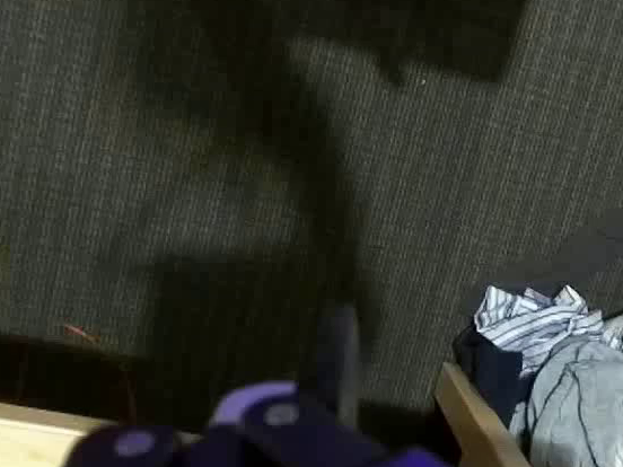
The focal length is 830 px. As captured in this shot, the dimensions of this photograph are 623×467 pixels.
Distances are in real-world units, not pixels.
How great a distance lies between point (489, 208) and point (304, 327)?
361 mm

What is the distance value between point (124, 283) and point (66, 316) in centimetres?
10.1

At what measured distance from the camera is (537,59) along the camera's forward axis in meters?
1.29

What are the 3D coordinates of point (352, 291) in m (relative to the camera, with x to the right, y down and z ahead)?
(0.069, 0.095, 1.353)

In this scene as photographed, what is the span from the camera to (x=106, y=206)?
129.7 cm

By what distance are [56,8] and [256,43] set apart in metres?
0.28

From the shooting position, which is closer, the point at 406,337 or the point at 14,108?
the point at 14,108

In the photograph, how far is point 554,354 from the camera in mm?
1261

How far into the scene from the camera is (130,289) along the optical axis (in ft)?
4.36

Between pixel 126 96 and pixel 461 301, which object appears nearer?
pixel 126 96

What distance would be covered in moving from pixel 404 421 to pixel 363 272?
27.8 centimetres

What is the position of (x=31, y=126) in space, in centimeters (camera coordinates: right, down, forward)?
(-39.6, -15.2, 126.6)

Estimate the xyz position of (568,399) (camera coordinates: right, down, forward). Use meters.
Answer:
(0.393, 0.256, 1.225)

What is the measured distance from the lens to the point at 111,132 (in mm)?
1274

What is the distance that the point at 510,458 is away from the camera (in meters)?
1.05

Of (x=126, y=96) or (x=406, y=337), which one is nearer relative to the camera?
(x=126, y=96)

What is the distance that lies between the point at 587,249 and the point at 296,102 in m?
0.55

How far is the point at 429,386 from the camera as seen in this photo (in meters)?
1.40

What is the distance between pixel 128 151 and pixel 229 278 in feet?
0.80

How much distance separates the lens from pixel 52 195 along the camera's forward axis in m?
1.29

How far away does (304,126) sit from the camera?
1289mm
